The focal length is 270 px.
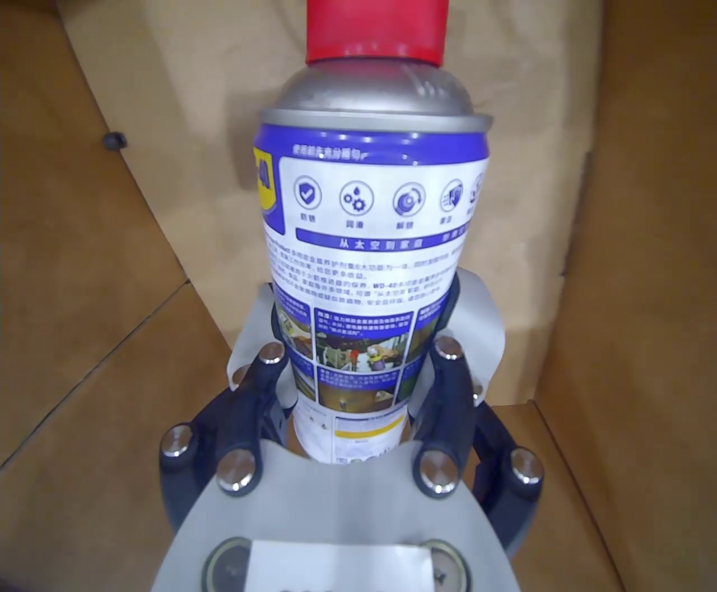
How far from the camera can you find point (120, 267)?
4.82 inches

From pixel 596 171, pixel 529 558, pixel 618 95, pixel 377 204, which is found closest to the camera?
pixel 377 204

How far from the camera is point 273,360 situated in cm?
8.8

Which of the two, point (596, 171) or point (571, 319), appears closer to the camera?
point (596, 171)

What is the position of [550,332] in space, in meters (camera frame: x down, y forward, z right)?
(0.029, 0.165, 0.130)

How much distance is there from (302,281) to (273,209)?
2.0 centimetres

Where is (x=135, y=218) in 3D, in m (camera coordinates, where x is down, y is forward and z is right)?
(-0.035, 0.133, -0.110)

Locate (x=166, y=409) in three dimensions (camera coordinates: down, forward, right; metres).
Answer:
(0.063, 0.136, -0.095)

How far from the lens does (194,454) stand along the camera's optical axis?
0.228 ft

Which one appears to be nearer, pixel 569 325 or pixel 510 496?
pixel 510 496

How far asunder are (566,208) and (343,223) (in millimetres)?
128

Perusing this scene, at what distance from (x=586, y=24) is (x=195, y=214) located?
0.192 meters

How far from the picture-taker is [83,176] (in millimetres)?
109

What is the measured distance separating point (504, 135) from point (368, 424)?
0.433 feet

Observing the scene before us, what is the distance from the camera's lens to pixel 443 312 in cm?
9.1

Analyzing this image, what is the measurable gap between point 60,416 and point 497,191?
202 mm

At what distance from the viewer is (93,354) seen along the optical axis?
0.346 ft

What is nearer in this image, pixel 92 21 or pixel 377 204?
pixel 377 204

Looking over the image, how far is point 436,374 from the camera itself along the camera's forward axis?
0.081m

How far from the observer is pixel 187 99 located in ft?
0.369

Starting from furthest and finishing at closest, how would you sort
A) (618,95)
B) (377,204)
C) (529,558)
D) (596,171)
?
(529,558) → (596,171) → (618,95) → (377,204)

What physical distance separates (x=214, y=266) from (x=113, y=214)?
0.176ft

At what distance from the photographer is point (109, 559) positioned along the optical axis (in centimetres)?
9.3
